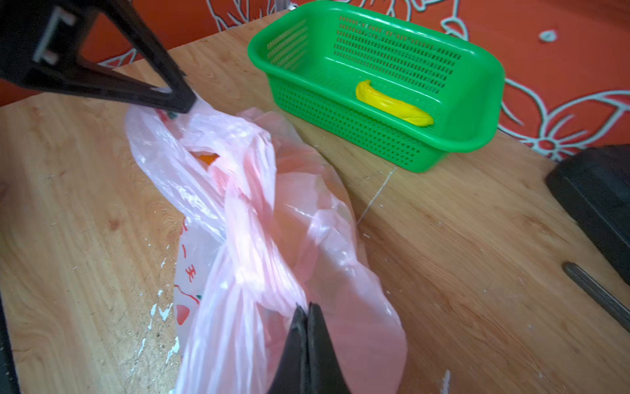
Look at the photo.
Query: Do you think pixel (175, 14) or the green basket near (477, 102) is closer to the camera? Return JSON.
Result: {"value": "green basket near (477, 102)"}
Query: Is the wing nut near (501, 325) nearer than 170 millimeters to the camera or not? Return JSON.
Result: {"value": null}
